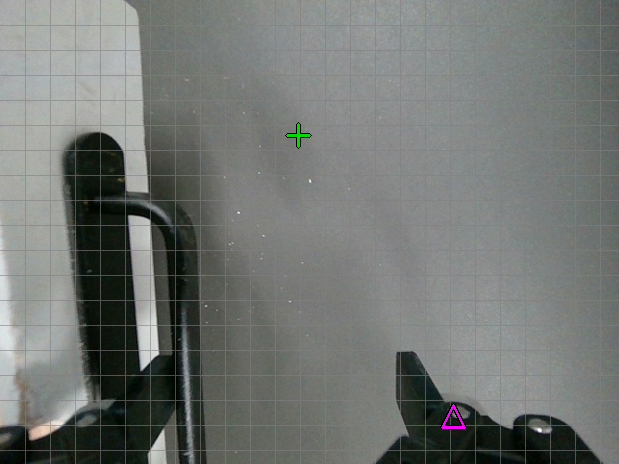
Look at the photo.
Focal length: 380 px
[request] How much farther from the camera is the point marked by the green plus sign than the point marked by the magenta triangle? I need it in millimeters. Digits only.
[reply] 171
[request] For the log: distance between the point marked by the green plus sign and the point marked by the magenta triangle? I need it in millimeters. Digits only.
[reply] 217
